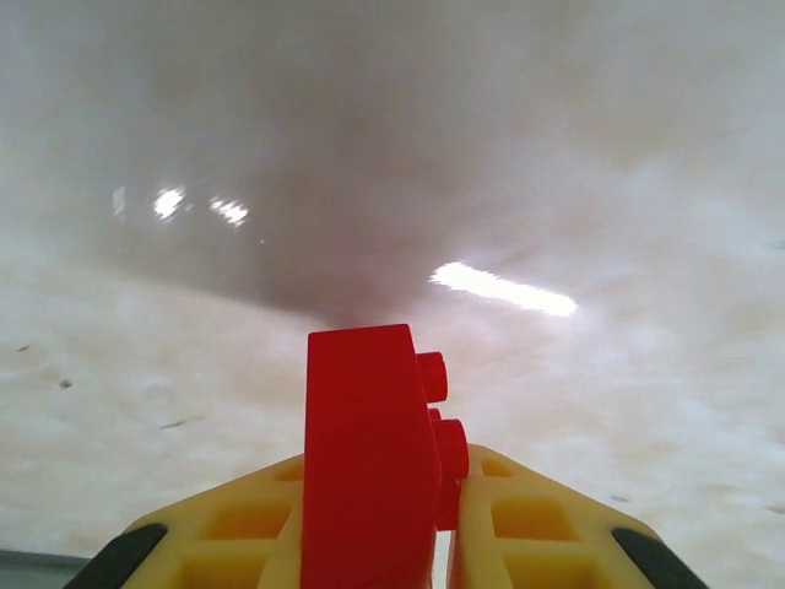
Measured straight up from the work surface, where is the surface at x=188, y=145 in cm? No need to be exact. Approx. 0 centimetres.
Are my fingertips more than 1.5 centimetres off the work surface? Yes.
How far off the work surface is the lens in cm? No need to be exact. Approx. 9 centimetres.
